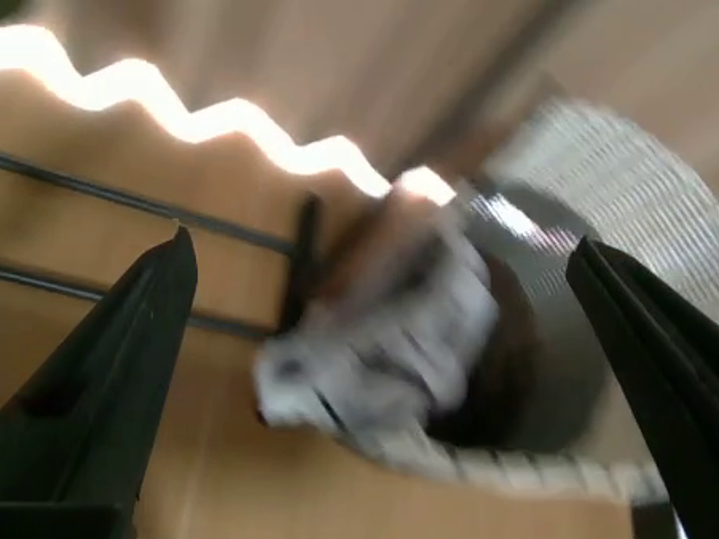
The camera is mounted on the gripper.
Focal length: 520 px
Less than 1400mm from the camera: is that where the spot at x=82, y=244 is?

Yes

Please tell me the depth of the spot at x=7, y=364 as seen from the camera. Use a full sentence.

From the viewpoint of this photo, the spot at x=7, y=364 is 654mm away.

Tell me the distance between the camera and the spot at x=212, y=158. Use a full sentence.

The distance from the camera to the spot at x=212, y=158 is 826mm.

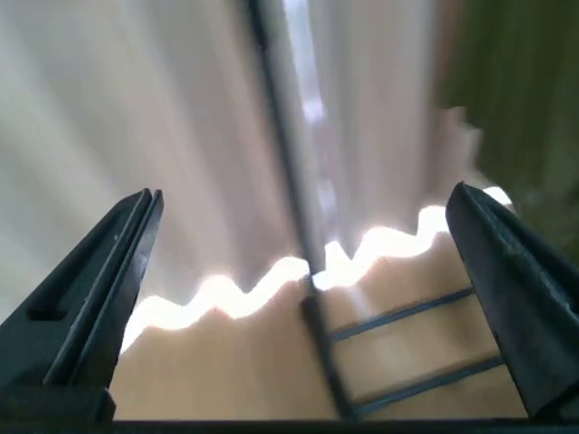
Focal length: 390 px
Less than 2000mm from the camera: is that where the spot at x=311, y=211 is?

Yes

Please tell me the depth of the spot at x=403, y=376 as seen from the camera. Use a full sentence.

From the viewpoint of this photo, the spot at x=403, y=376 is 829mm away.

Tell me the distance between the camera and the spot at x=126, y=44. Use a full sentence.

The distance from the camera to the spot at x=126, y=44 is 513mm.

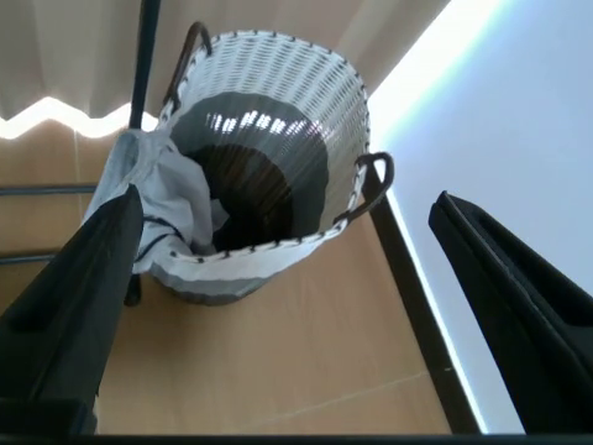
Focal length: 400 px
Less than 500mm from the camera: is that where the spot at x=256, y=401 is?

No

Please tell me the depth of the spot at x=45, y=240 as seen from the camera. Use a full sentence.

From the viewpoint of this photo, the spot at x=45, y=240 is 792mm away.

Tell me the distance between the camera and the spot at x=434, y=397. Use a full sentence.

The distance from the camera to the spot at x=434, y=397 is 1078mm.

